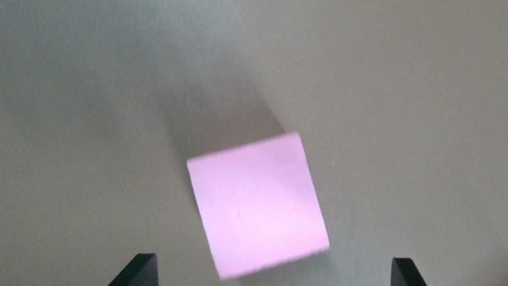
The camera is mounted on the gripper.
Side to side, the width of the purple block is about 5.9 centimeters.
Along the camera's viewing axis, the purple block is 20.4 centimeters out.
